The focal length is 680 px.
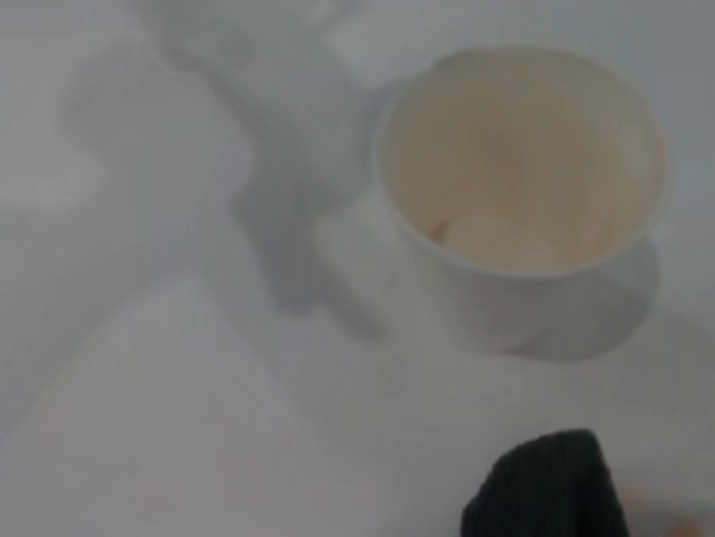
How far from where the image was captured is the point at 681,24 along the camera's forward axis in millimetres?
307

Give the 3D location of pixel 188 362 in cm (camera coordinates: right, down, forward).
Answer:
(-6.2, 3.4, 25.1)

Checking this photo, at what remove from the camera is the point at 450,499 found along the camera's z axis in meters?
0.226

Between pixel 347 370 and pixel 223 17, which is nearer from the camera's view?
pixel 347 370

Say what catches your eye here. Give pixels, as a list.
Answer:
- stains [686,533]
- rag [547,489]
- cup [521,190]

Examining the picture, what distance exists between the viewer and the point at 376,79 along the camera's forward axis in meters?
0.304

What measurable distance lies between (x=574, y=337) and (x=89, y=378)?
17.6cm

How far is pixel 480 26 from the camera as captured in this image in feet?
1.027

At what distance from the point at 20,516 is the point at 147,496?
0.139 ft

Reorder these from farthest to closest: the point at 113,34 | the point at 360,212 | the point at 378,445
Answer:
the point at 113,34
the point at 360,212
the point at 378,445

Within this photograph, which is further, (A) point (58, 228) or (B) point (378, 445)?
(A) point (58, 228)

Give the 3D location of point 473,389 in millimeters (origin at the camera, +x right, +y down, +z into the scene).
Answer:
(41, 43, 241)

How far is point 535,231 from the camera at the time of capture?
10.25 inches

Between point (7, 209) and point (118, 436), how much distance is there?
0.111 meters

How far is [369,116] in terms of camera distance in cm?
29.5

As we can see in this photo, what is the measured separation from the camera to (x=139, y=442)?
239 mm

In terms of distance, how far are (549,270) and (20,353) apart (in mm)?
199

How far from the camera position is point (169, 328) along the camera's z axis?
0.844 feet
